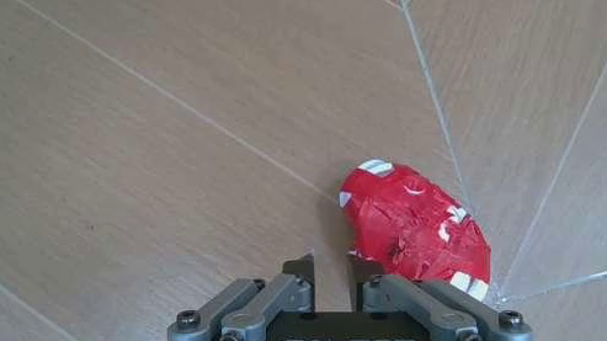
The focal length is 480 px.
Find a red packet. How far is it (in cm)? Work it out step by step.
Location: (415, 227)
Opposite edges: (338, 201), (489, 247)
Span in the image = sqrt((489 - 338)^2 + (247 - 201)^2) = 158 px
Actual span: about 8.5 cm
Depth = focal length * actual span / span in the image = 480 * 8.5 / 158 = 25.8 cm
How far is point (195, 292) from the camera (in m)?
0.268
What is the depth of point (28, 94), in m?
0.291
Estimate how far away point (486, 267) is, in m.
0.258
